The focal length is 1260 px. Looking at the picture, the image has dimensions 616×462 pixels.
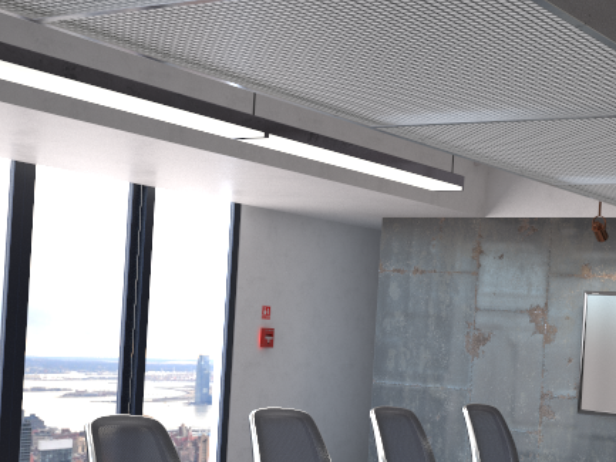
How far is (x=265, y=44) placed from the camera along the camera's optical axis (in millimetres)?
3607

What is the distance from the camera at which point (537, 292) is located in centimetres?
998

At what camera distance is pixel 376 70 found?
3835 millimetres

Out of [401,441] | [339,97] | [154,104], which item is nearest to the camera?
[339,97]

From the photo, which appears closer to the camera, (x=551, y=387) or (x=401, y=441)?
(x=401, y=441)

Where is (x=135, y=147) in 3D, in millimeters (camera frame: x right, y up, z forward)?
(-1000, 484, 7552)

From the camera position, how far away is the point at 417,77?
3894mm

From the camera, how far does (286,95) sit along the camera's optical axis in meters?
4.32

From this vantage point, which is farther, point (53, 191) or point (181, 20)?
point (53, 191)

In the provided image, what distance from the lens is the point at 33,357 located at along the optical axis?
8995 mm

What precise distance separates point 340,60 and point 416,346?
7.05 meters

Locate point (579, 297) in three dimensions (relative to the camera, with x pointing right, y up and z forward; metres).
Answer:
(2.13, -0.52, 9.76)

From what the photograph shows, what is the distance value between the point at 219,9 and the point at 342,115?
138cm

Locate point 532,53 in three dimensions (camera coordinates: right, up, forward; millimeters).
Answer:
(616, 485, 3463)

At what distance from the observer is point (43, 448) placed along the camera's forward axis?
29.7 feet

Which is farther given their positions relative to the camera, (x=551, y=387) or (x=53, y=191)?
(x=551, y=387)

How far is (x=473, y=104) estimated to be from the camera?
4263 mm

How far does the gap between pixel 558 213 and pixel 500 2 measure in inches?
281

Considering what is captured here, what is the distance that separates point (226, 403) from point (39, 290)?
2208 millimetres

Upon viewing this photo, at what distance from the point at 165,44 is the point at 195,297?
6701 mm

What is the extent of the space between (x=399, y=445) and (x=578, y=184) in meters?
1.54

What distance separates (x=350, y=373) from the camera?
12.1 metres

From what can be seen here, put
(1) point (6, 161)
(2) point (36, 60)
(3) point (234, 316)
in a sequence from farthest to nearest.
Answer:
1. (3) point (234, 316)
2. (1) point (6, 161)
3. (2) point (36, 60)
